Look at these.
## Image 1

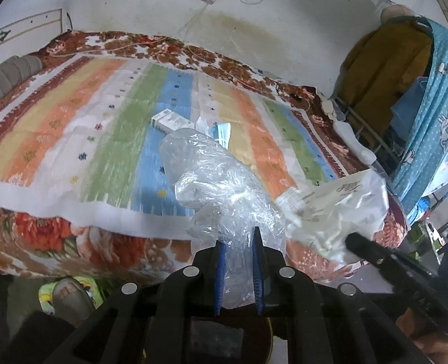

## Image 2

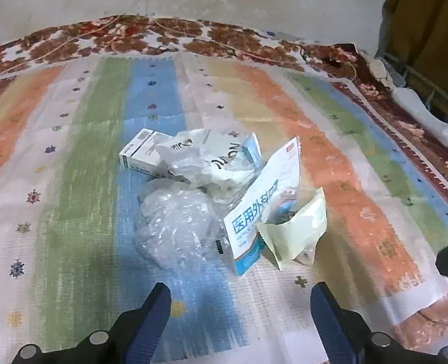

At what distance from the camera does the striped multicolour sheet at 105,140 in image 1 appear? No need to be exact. It's about 392 mm away.
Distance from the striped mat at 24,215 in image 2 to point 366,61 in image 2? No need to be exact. Straight line: 1417 mm.
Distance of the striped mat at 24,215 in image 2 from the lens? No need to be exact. Close to 272 mm.
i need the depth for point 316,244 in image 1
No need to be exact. The camera is 179 mm from point 316,244 in image 1.
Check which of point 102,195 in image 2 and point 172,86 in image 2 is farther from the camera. I think point 172,86 in image 2.
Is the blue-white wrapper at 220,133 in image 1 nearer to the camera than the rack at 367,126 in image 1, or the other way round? The blue-white wrapper, by the look of it.
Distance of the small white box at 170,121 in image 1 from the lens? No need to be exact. The small white box at 170,121 in image 1 sits about 501 mm away.
